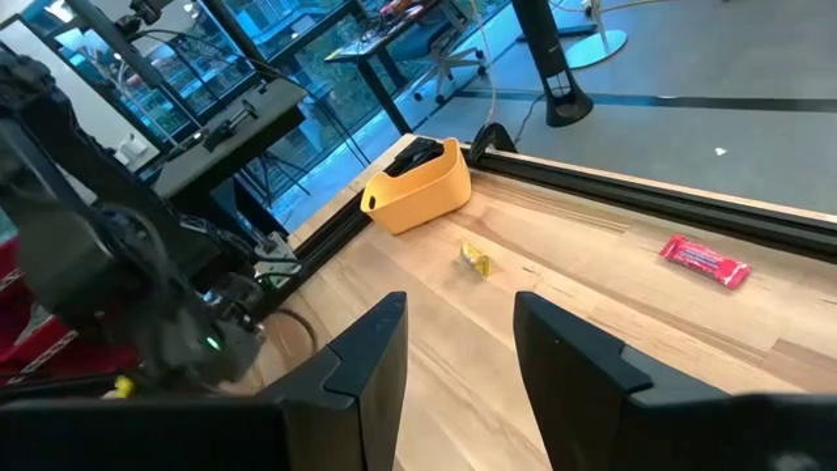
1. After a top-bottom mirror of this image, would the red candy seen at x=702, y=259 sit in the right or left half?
right
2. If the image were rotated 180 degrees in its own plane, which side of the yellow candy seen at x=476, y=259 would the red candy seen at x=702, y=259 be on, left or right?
left
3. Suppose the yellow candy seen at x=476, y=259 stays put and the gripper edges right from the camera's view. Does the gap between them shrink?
yes
